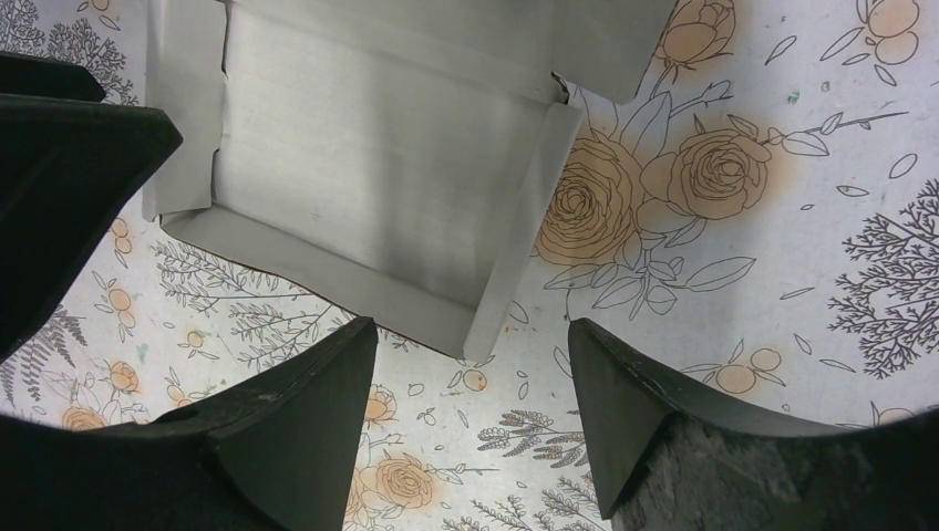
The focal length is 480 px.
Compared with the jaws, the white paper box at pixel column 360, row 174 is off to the left.
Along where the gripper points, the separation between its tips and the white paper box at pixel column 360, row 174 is 5 cm.
